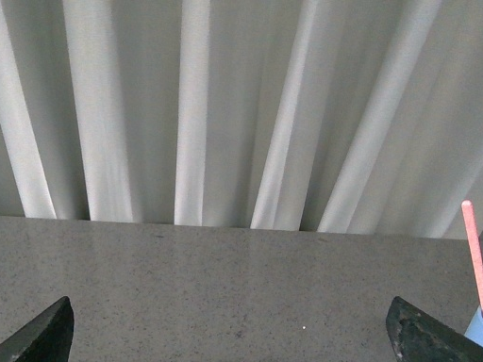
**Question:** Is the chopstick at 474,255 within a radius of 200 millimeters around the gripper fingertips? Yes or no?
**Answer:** No.

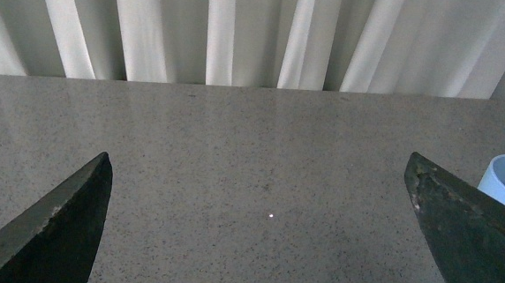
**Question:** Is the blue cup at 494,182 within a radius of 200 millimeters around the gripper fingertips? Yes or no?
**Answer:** No.

